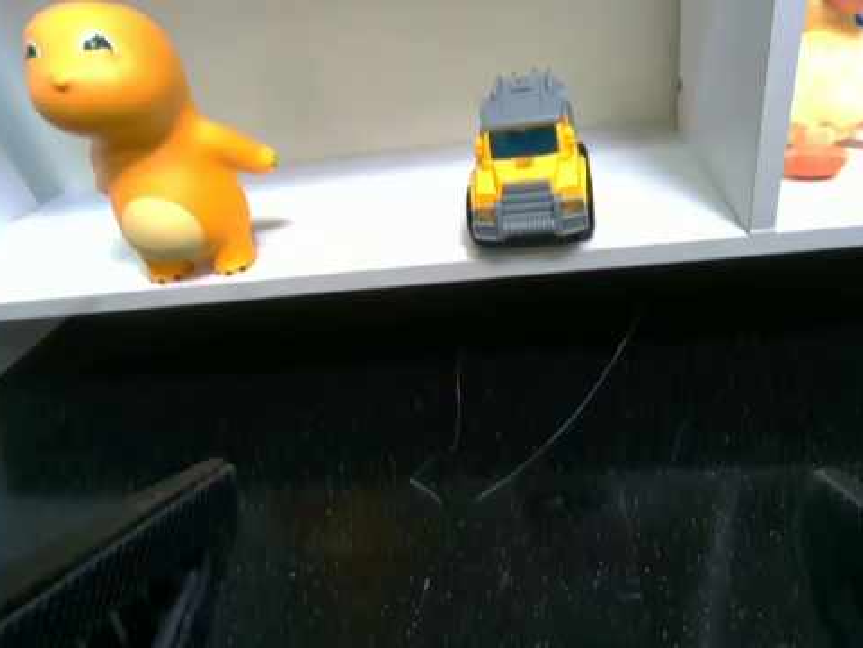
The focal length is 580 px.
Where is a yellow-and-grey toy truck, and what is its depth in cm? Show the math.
Location: (529, 162)
Edges: (476, 160), (587, 154)
Apparent span = √((587 - 476)² + (160 - 154)²) = 111 px
Real span ≈ 5.5 cm
Depth = focal length · real span / apparent span = 580 · 5.5 / 111 = 28.7 cm
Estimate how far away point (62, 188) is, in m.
0.509
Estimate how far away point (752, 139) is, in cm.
27.0
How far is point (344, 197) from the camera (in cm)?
39.7
